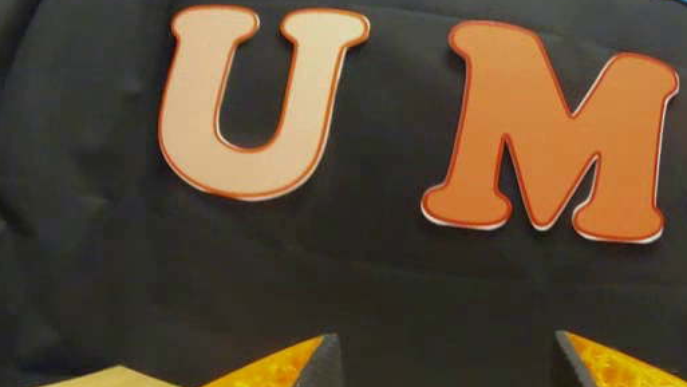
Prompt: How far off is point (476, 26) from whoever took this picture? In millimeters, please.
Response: The z-distance from the camera to point (476, 26) is 464 millimeters.

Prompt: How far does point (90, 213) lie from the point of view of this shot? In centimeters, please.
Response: Relative to the camera, point (90, 213) sits at a depth of 56 centimeters.

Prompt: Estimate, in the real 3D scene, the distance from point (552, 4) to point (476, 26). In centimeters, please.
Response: A straight line from point (552, 4) to point (476, 26) would be 12 centimeters long.

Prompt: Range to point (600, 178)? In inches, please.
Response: The z-distance from the camera to point (600, 178) is 18 inches.

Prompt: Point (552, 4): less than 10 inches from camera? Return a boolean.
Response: False

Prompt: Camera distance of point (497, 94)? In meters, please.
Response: The camera is separated from point (497, 94) by 0.47 meters.

